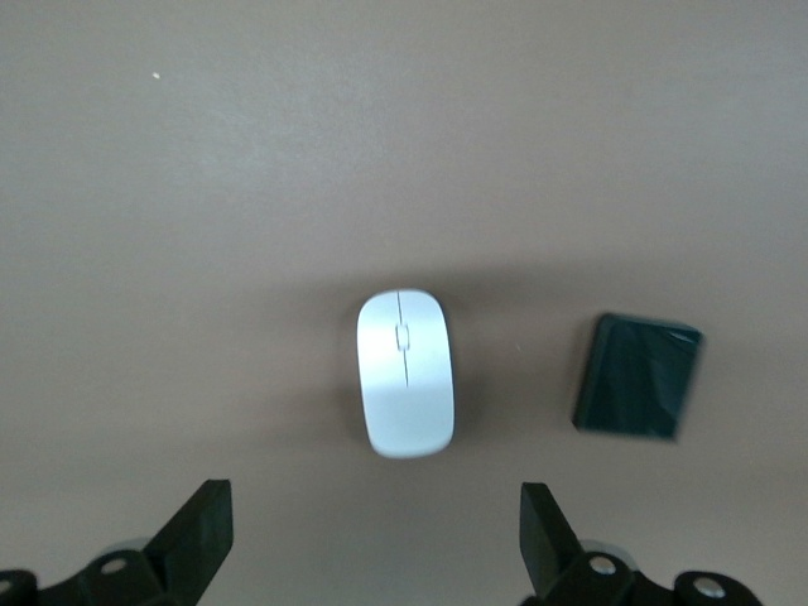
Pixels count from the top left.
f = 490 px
Q1. Would the left-right distance between the mouse and the phone start shrinking if the mouse rolled toward the left of the picture?
A) yes
B) no
A1. B) no

Q2. If the image were flipped only top to bottom, which side of the mouse would the phone be on, right or left?
A) right
B) left
A2. A) right

